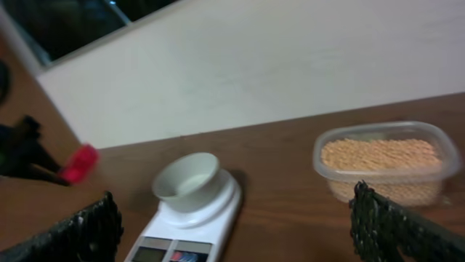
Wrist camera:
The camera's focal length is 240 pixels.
Q1. The gripper should point straight at the scale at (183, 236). How far must it move in each in-plane direction?
Options: 7.4 centimeters left; 23.2 centimeters up | 7.4 centimeters right; 23.2 centimeters up | 7.4 centimeters right; 23.2 centimeters down | 7.4 centimeters left; 23.2 centimeters down
A1. 7.4 centimeters left; 23.2 centimeters down

Q2. What's the depth of the scale in this frame?
Options: 115.6 centimeters | 36.5 centimeters | 64.9 centimeters
A2. 36.5 centimeters

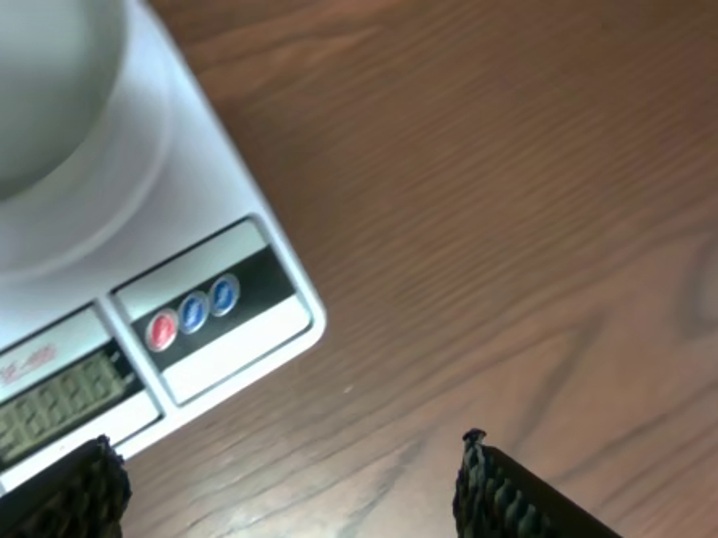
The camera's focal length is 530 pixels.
Q3. What's the depth of the scale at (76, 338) in this frame?
Options: 30.2 centimeters | 14.0 centimeters | 44.3 centimeters | 20.6 centimeters
A3. 20.6 centimeters

